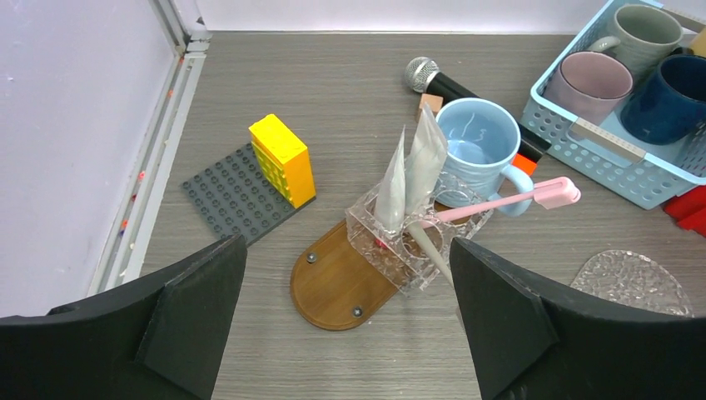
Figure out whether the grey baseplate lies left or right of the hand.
left
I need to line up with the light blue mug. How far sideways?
151 millimeters right
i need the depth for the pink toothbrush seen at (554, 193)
265 millimeters
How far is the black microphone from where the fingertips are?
429 millimeters
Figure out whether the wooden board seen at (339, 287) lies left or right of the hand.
left
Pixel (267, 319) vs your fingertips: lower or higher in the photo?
lower
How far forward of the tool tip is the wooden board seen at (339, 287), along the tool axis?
95 millimeters
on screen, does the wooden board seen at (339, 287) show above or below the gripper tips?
below
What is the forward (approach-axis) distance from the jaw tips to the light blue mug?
252 millimeters
